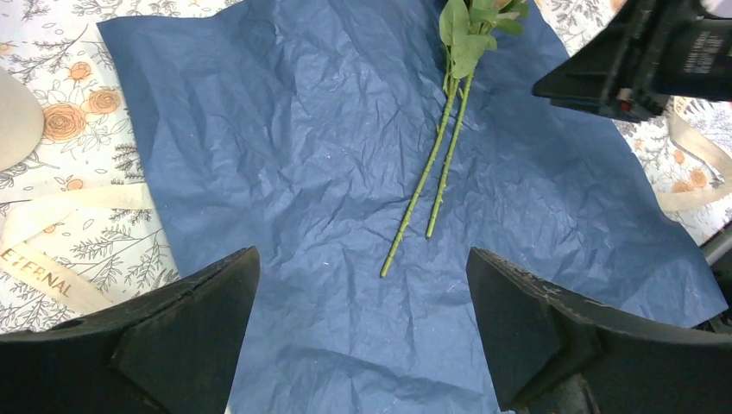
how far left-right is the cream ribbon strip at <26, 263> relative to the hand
left 28.5 cm
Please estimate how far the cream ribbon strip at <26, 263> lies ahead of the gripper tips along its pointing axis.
8.3 cm
